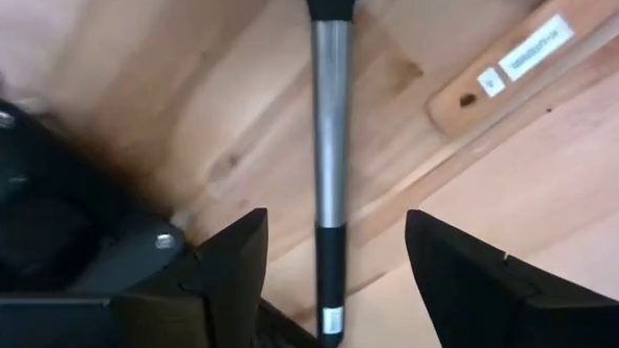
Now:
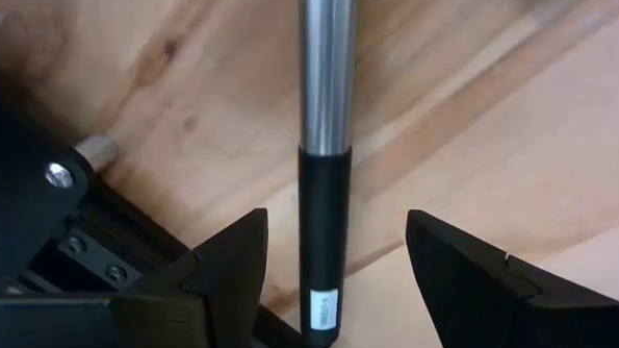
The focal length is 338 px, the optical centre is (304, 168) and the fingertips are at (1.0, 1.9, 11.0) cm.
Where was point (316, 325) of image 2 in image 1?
[327, 331]
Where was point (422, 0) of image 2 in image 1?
[386, 137]
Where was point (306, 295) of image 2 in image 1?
[320, 310]
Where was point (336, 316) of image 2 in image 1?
[341, 324]
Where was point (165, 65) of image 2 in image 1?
[229, 169]
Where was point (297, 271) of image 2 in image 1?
[314, 294]
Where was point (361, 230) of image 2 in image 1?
[356, 266]
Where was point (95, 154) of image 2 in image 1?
[182, 223]
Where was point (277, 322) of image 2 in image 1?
[299, 329]
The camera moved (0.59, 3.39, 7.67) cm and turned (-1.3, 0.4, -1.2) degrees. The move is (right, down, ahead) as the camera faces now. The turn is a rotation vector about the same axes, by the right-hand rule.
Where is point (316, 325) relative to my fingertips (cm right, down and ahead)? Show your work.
Same point in image 1: (327, 331)
Lens distortion: small
With the camera's turn undone = (327, 331) rotated by (1.3, -0.4, 1.2) degrees = (321, 322)
Parallax in x = 321 - 316 = 5 px, too small to triangulate
Depth ~ 15.9 cm
Right of the camera = (x - centre x) * depth / focal length = (316 - 304) * 15.9 / 338 = 0.6 cm
Down from the camera = (y - centre y) * depth / focal length = (325 - 168) * 15.9 / 338 = 7.4 cm
From the fingertips = (right, down, depth) - fingertips = (0.6, 7.4, 15.9) - (1.0, 1.9, 11.0) = (-0.4, 5.5, 4.9) cm
Between the fingers? no
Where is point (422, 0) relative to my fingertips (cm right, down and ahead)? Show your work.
Same point in image 1: (386, 137)
Lens distortion: small
With the camera's turn undone = (386, 137) rotated by (1.3, -0.4, 1.2) degrees = (384, 131)
Parallax in y = 131 - 0 = 131 px
Pixels from centre = 131 - 168 = -37 px
Depth = (focal length * move down - pixels from centre * move ahead) / parallax = (338 * 3.39 - (-37) * 7.67) / 131 = (1145.82 - (-283.79)) / 131 = 1429.61 / 131 = 10.9 cm
Right of the camera = (x - centre x) * depth / focal length = (422 - 304) * 10.9 / 338 = 3.8 cm
Down from the camera = (y - centre y) * depth / focal length = (0 - 168) * 10.9 / 338 = -5.4 cm
From the fingertips = (right, down, depth) - fingertips = (3.8, -5.4, 10.9) - (1.0, 1.9, 11.0) = (2.8, -7.3, -0.1) cm
Between the fingers? no
